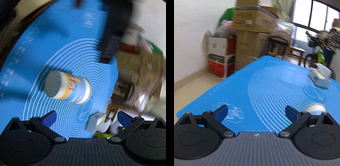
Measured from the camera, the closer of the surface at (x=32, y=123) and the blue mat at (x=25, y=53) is the surface at (x=32, y=123).
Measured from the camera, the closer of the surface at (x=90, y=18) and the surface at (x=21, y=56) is the surface at (x=21, y=56).
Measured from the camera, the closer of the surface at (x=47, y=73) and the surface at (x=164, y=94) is the surface at (x=47, y=73).
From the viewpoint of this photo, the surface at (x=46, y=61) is 18 centimetres away.
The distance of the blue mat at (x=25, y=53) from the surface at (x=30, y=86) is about 6 centimetres.
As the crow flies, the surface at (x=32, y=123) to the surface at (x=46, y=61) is 14 centimetres.
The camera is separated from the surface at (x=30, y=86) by 17 centimetres.
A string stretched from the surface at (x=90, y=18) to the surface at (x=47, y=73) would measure 21 centimetres.
